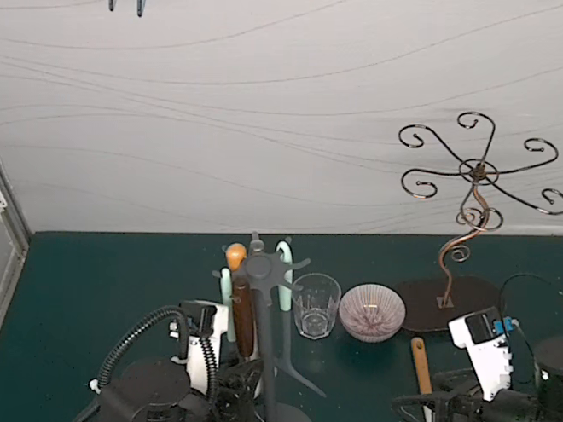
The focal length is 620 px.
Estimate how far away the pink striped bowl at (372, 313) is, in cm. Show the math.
True size ≈ 10.9 cm
Edges: (350, 291), (395, 335)
Size in the image = √((395 - 350)² + (335 - 291)²) = 63 px
Depth = focal length · true size / size in the image = 620 · 10.9 / 63 = 107.3 cm
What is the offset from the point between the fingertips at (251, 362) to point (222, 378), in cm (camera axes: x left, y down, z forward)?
2.3, 0.7, -8.6
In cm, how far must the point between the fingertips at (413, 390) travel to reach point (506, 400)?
12.2
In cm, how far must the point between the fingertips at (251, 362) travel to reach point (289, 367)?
12.7
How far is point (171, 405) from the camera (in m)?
0.505
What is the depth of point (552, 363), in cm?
57.5
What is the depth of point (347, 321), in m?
1.073
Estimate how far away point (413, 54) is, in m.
0.978
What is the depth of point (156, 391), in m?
0.509
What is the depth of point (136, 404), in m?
0.493
